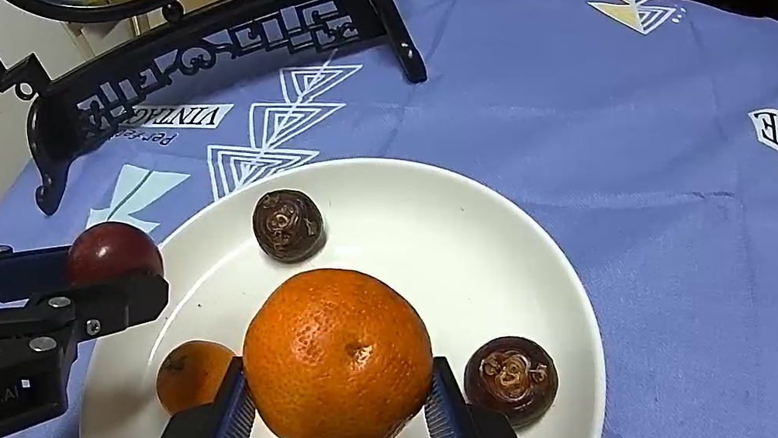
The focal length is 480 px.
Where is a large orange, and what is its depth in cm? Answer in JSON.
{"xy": [336, 349], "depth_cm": 10.0}
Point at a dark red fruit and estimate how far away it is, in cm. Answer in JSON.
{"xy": [107, 250], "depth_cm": 15.4}
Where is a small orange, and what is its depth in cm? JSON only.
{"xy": [189, 377], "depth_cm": 20.6}
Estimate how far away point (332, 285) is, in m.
0.109
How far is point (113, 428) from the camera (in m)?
0.220
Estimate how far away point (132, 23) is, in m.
1.327
